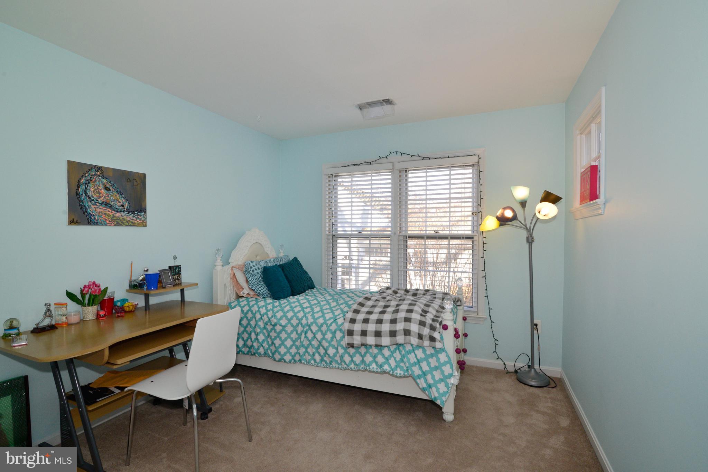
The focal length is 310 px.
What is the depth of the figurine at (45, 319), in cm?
177.6
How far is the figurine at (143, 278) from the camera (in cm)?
231.6
